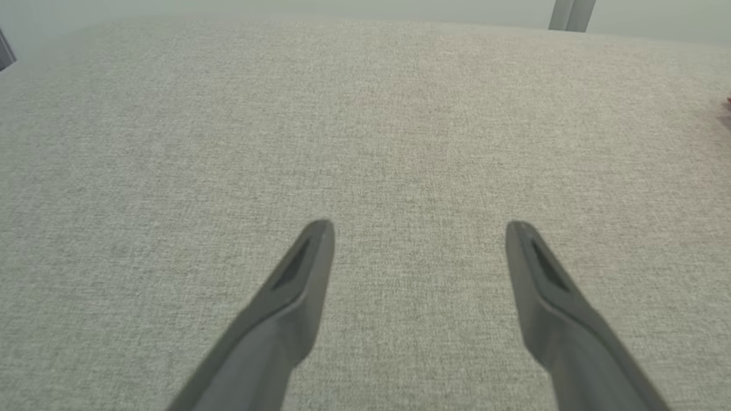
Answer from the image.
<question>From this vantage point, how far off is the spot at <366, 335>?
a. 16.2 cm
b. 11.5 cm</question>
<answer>a. 16.2 cm</answer>
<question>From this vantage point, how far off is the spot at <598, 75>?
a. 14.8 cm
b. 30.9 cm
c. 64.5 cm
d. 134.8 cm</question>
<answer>b. 30.9 cm</answer>
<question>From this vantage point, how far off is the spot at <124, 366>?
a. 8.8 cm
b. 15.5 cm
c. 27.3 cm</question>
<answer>b. 15.5 cm</answer>
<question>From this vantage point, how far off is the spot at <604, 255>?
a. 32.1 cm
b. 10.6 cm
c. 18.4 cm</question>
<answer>c. 18.4 cm</answer>
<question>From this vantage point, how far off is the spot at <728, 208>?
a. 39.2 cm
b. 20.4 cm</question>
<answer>b. 20.4 cm</answer>
